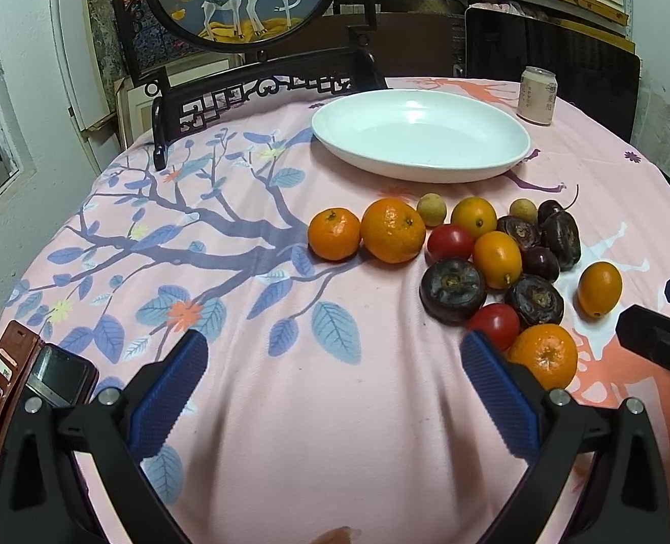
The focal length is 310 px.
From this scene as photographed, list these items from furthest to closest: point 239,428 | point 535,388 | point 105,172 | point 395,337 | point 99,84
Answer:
point 99,84 > point 105,172 > point 395,337 > point 239,428 > point 535,388

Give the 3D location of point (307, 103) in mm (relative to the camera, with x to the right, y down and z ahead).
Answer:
(-46, -282, 468)

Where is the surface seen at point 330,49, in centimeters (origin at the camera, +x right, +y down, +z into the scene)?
(-0.7, -36.3, 41.7)

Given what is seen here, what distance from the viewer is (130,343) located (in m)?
0.181

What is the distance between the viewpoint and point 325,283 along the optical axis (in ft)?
0.679

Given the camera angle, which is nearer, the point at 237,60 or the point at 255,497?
the point at 255,497

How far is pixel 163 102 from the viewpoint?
364mm

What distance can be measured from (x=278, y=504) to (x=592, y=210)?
35.5cm

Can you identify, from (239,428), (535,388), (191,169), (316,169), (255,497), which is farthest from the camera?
(191,169)

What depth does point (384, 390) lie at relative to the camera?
0.154m

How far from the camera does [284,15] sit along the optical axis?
350 millimetres

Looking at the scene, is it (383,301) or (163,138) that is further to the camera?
(163,138)

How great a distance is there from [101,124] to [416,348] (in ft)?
4.980

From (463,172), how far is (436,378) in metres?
0.168

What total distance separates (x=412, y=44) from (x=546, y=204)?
41.64 inches

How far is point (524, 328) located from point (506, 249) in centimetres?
5.2

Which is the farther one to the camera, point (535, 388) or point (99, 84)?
point (99, 84)

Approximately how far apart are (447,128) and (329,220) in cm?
26.0

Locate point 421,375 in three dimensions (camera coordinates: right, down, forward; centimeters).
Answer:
(4.6, 5.6, 15.8)

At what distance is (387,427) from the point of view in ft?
0.460

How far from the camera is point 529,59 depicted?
0.805 m

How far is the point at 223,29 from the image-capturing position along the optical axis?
0.328 meters

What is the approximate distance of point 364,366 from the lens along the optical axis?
165 millimetres
